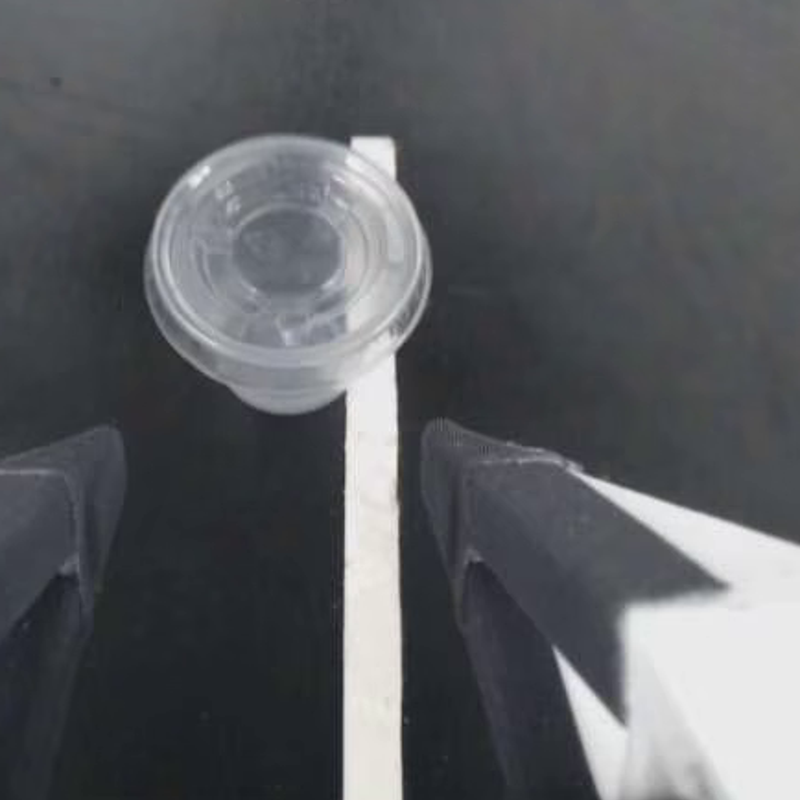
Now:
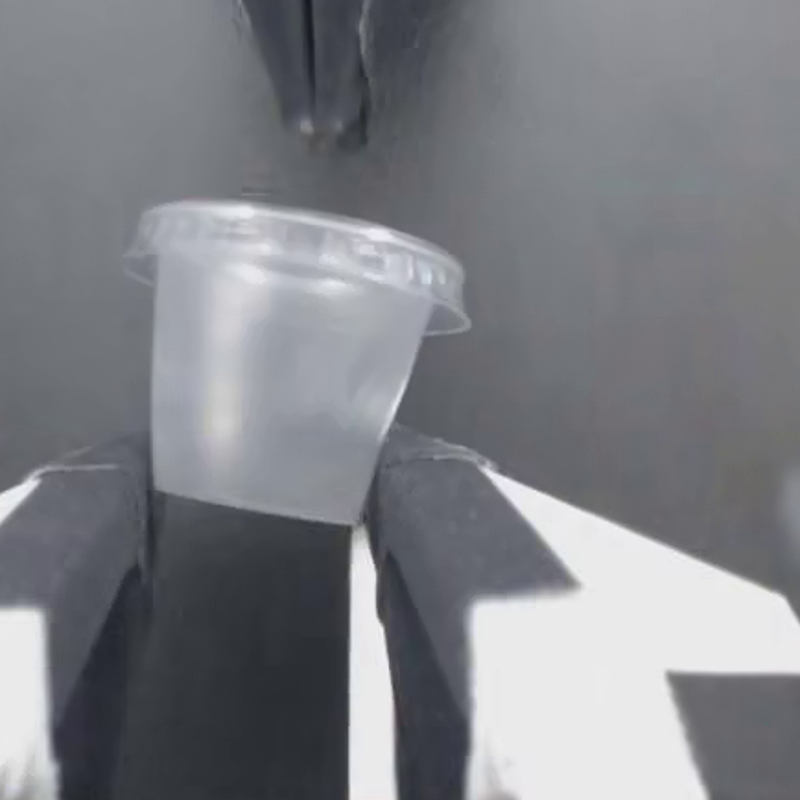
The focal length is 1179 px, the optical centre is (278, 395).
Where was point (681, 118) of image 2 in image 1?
out of view
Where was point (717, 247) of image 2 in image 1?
out of view
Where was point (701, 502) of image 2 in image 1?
[744, 107]
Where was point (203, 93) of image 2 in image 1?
out of view
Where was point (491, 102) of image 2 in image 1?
out of view
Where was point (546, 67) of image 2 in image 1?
out of view
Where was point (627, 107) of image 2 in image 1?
out of view
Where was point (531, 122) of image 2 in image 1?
out of view
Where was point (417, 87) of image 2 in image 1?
out of view
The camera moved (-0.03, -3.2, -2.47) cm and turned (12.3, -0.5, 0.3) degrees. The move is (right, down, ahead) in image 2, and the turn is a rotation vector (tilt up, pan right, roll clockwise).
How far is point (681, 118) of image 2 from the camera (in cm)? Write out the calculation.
Match in image 1: out of view, so can't triangulate
Estimated depth ≈ 34.6 cm
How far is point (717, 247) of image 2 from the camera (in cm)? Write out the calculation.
Match in image 1: out of view, so can't triangulate
Estimated depth ≈ 31.7 cm
